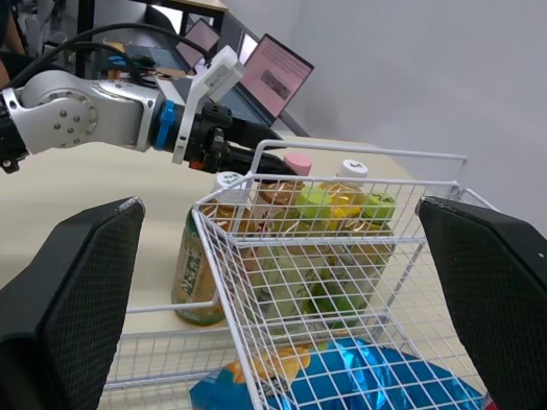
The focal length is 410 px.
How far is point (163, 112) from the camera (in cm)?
35.8
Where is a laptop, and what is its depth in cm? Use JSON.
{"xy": [277, 71], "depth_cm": 118.5}
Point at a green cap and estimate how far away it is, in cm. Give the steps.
Pixel: (314, 200)
Endpoints: (296, 202), (331, 202)
Size in the image = 331 - 296 = 35 px
Physical size ~ 3.0 cm
Depth = focal length * physical size / size in the image = 410 * 3.0 / 35 = 35.1 cm
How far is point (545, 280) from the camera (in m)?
0.063
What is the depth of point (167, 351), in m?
0.349
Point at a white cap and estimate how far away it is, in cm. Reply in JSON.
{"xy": [351, 169], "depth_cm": 40.0}
